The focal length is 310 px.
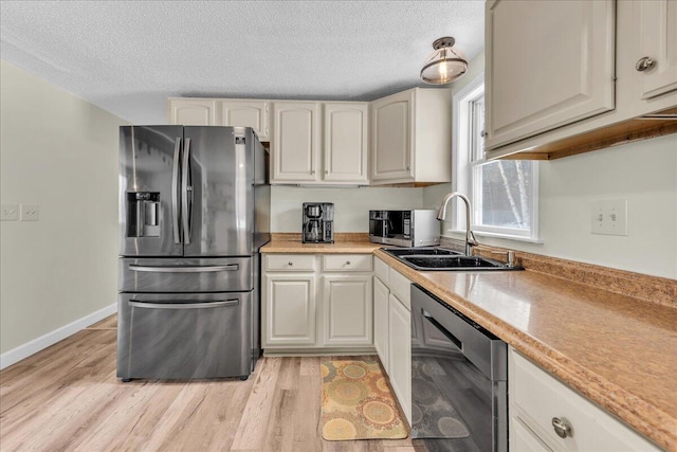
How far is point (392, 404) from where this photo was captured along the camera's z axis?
1900mm

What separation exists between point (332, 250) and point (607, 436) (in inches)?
79.7

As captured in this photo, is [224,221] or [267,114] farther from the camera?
[267,114]

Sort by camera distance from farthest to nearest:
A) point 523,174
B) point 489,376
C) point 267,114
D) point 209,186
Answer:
point 267,114
point 209,186
point 523,174
point 489,376

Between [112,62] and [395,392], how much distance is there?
9.87ft

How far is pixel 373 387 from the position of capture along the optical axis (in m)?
2.08

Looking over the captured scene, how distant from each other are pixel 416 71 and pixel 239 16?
1347mm

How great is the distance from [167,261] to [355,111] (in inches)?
77.7

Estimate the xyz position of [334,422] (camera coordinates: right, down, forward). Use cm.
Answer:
(-2, 109, 174)

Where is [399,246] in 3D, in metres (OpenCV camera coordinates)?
(0.51, 0.17, 2.62)

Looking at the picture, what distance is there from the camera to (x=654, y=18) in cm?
71

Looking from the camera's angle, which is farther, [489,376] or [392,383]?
[392,383]

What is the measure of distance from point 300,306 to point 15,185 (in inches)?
94.1

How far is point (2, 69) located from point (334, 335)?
3.18 metres

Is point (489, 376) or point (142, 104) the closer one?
point (489, 376)

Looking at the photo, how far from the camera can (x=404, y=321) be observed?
1.64 m

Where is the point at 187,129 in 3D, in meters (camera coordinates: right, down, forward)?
(-1.05, -0.67, 2.16)

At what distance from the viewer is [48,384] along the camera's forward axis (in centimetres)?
211

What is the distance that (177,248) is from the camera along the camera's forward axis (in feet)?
7.10

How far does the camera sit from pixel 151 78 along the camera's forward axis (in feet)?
8.31

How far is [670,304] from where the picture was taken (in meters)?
0.92

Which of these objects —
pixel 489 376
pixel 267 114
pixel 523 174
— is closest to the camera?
pixel 489 376

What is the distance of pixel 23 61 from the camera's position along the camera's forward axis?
2326 mm
